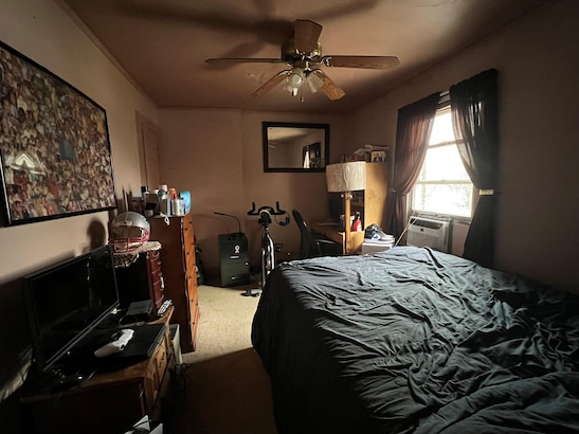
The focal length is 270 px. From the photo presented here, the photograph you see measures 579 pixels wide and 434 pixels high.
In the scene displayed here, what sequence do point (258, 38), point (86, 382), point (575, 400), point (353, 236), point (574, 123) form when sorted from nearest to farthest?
point (575, 400) < point (86, 382) < point (574, 123) < point (258, 38) < point (353, 236)

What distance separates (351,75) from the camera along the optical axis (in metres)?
2.75

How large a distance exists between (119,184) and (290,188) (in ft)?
8.37

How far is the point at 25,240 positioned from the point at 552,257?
2.91 m

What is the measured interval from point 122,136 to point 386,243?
112 inches

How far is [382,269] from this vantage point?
1983mm

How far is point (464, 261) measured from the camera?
200 centimetres

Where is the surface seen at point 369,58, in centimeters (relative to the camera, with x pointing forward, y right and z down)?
(182, 55, -108)

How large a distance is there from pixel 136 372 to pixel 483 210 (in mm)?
2474

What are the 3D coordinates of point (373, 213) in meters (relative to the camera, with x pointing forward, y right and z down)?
(3.29, 1.04, -0.04)

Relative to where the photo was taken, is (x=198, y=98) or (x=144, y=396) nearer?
(x=144, y=396)

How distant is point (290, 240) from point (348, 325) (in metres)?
3.19

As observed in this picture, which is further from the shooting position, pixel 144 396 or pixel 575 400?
pixel 144 396

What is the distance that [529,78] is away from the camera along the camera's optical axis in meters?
1.78

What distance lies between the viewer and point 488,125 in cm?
202

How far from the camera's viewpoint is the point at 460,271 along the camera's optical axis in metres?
1.86

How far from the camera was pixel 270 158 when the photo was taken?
4.21 metres

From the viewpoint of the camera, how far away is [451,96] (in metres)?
2.30

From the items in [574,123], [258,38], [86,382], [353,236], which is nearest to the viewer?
[86,382]

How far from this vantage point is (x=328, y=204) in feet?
14.7

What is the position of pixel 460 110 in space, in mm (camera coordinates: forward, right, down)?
(2213, 1437, -889)

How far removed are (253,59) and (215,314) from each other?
2.37m

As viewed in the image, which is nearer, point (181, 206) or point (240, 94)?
point (181, 206)
